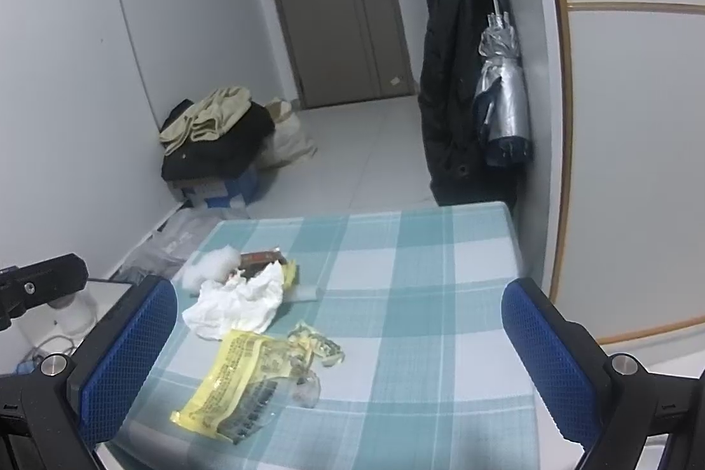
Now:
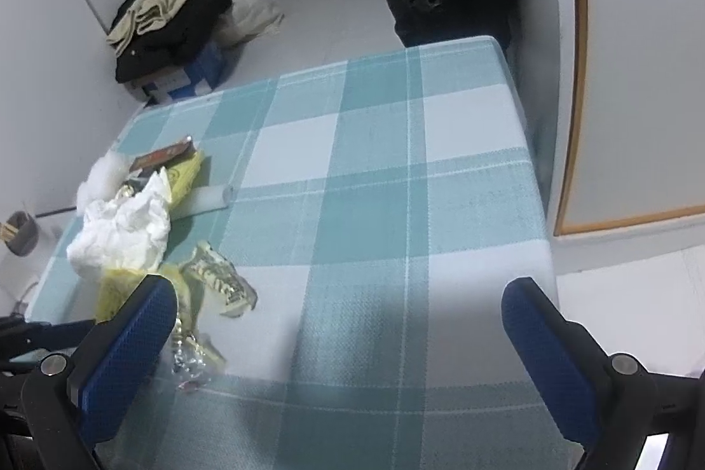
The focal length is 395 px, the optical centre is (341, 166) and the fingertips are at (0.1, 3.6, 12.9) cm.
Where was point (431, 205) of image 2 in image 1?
[457, 307]
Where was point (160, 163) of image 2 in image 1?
[262, 262]
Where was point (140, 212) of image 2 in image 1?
[260, 289]
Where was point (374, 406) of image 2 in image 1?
[423, 412]
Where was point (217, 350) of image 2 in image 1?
[320, 385]
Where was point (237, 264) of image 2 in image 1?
[329, 335]
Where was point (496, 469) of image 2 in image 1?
[502, 441]
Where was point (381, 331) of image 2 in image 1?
[427, 372]
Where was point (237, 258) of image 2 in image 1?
[328, 331]
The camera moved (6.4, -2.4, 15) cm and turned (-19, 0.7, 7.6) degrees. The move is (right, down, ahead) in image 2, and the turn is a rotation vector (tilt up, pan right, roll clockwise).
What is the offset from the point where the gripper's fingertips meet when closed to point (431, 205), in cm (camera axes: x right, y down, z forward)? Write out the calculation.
Same point in image 1: (457, 307)
Lens distortion: too large to triangulate
Depth ≈ 22.5 cm
Right of the camera = (x − centre x) × depth ÷ focal length = (431 − 341) × 22.5 ÷ 395 = 5.1 cm
Down from the camera = (y − centre y) × depth ÷ focal length = (205 − 166) × 22.5 ÷ 395 = 2.2 cm
From the fingertips = (right, down, depth) − fingertips = (5.1, 2.2, 22.5) − (0.1, 3.6, 12.9) = (5.0, -1.4, 9.6) cm
Between the fingers? no
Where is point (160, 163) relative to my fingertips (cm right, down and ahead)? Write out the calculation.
Same point in image 1: (262, 262)
Lens distortion: too large to triangulate
Depth ≈ 32.3 cm
Right of the camera ≈ -16.0 cm
Down from the camera ≈ -0.3 cm
From the fingertips = (right, down, depth) − fingertips = (-16.0, -0.3, 32.3) − (0.1, 3.6, 12.9) = (-16.1, -3.9, 19.4) cm
Between the fingers? no
